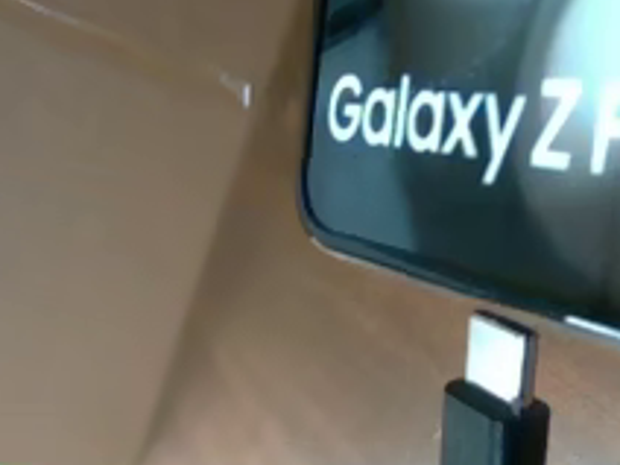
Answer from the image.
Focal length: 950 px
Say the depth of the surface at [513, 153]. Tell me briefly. The camera sees the surface at [513, 153] at a depth of 7.5 centimeters.
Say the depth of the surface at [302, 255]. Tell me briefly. The camera sees the surface at [302, 255] at a depth of 73.7 centimeters.
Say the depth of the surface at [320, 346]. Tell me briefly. The camera sees the surface at [320, 346] at a depth of 66.5 centimeters.
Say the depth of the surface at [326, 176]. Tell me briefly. The camera sees the surface at [326, 176] at a depth of 10.1 centimeters.
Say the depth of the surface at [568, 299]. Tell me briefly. The camera sees the surface at [568, 299] at a depth of 6.9 centimeters.
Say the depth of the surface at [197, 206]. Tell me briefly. The camera sees the surface at [197, 206] at a depth of 92.1 centimeters.
